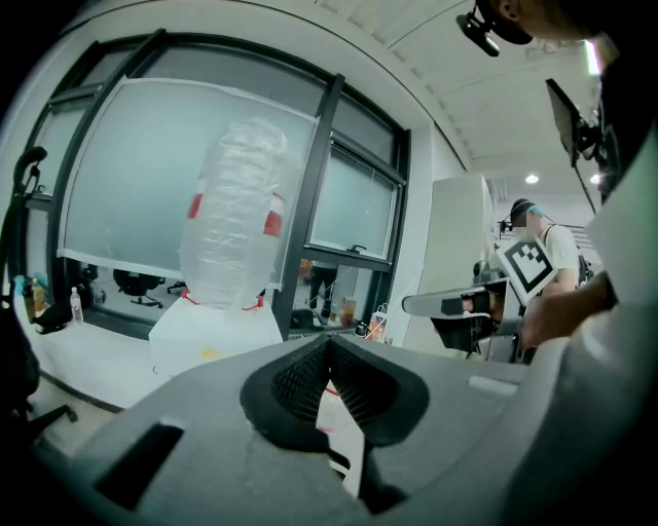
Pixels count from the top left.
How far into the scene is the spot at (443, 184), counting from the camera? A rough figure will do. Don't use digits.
One hundred four centimetres.
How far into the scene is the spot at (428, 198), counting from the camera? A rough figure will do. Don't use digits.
One hundred sixteen centimetres.
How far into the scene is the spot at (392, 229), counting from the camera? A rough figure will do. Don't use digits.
One hundred thirty-seven centimetres.
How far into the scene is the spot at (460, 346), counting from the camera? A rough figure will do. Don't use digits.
Sixteen centimetres.
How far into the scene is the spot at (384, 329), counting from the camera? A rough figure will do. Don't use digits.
One hundred eleven centimetres.
